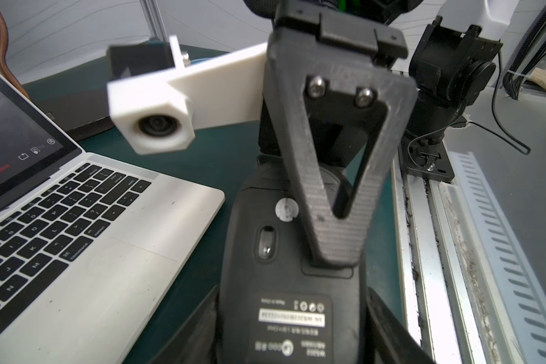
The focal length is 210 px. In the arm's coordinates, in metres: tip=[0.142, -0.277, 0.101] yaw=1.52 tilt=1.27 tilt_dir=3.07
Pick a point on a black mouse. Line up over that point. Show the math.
Black mouse: pixel (243, 275)
Spot straight below the gripper: (293, 299)
Error right in the image ≈ -0.020 m
Error up in the image ≈ -0.001 m
Image right, in the arm's axes = (cos(yaw), sin(yaw)) = (cos(1.52), sin(1.52)) = (0.051, 0.999)
Image up, in the arm's axes = (-sin(yaw), cos(yaw)) = (-0.999, 0.051)
Move = error right × image right + error up × image up = -0.020 × (0.051, 0.999) + (-0.001) × (-0.999, 0.051) = (0.000, -0.020) m
Target = tip + move = (0.142, -0.277) + (0.000, -0.020) = (0.142, -0.297) m
Distance to move = √(0.000² + (-0.020)²) = 0.02000 m
Lined up already (within 0.02 m)? 0.02000 ≥ 0.02, so no
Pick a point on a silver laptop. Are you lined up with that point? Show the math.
Silver laptop: pixel (94, 275)
Spot straight below the gripper: (293, 299)
Error right in the image ≈ -0.165 m
Error up in the image ≈ 0.042 m
Image right, in the arm's axes = (cos(yaw), sin(yaw)) = (cos(1.52), sin(1.52)) = (0.051, 0.999)
Image up, in the arm's axes = (-sin(yaw), cos(yaw)) = (-0.999, 0.051)
Move = error right × image right + error up × image up = -0.165 × (0.051, 0.999) + 0.042 × (-0.999, 0.051) = (-0.050, -0.163) m
Target = tip + move = (0.142, -0.277) + (-0.050, -0.163) = (0.092, -0.440) m
Distance to move = √((-0.050)² + (-0.163)²) = 0.170 m
Lined up (within 0.02 m)? 0.170 ≥ 0.02, so no
